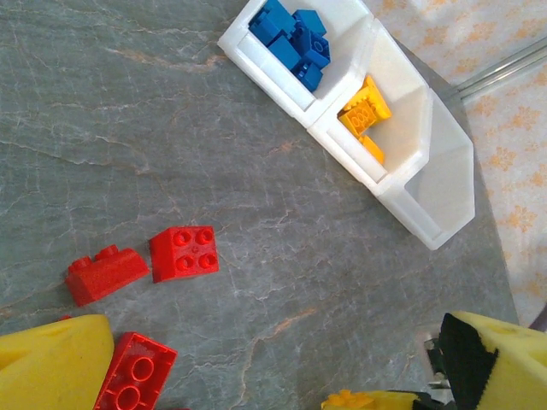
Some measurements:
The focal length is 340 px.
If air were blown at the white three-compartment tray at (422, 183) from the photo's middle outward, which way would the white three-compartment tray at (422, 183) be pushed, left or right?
right

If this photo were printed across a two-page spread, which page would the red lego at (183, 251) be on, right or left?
left

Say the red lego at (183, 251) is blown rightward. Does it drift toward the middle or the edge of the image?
the middle

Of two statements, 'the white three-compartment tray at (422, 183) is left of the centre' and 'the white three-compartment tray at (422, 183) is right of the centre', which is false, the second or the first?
the first

